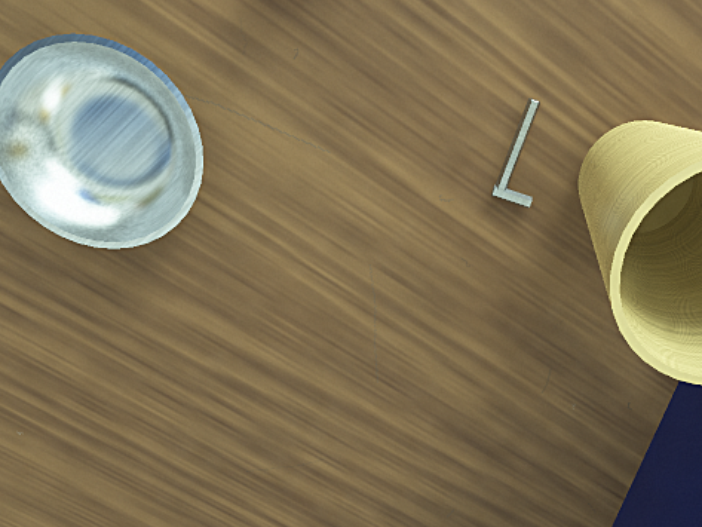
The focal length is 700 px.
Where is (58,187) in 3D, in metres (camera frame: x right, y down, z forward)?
(-0.126, -0.033, 0.326)

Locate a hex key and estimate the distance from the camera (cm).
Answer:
[514, 156], 30.0 cm

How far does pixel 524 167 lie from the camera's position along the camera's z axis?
0.306 meters

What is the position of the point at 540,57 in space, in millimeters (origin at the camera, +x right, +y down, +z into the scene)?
(81, -88, 289)

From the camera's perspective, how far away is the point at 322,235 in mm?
330

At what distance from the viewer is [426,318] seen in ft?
1.112

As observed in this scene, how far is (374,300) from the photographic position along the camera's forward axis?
1.111ft

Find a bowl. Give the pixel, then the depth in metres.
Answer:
(94, 141), 0.323 metres

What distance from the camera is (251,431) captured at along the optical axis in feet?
1.228

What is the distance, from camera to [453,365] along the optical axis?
34.7 cm

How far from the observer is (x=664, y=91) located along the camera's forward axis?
0.941 feet

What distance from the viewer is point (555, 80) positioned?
0.291m
